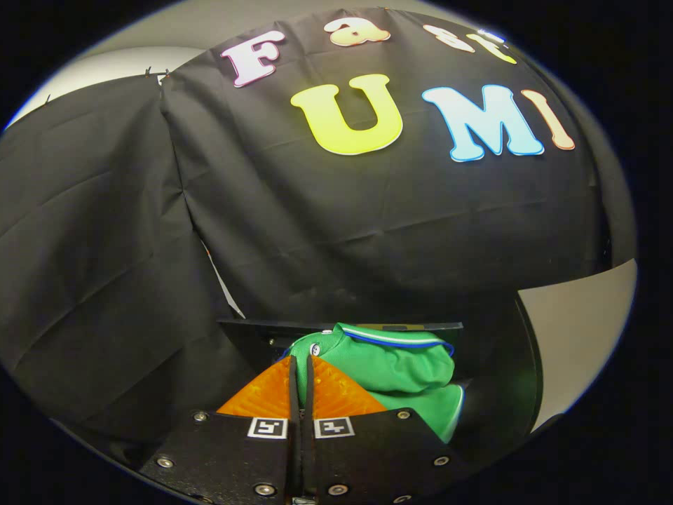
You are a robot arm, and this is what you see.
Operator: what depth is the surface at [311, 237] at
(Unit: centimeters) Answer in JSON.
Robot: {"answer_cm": 71.8}
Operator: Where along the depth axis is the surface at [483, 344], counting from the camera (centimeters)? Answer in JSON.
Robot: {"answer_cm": 77.3}
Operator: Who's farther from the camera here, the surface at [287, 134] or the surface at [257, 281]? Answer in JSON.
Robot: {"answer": "surface at [257, 281]"}
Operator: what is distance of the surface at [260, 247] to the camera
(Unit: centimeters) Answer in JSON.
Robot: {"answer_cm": 72.5}
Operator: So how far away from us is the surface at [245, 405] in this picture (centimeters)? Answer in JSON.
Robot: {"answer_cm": 7.4}
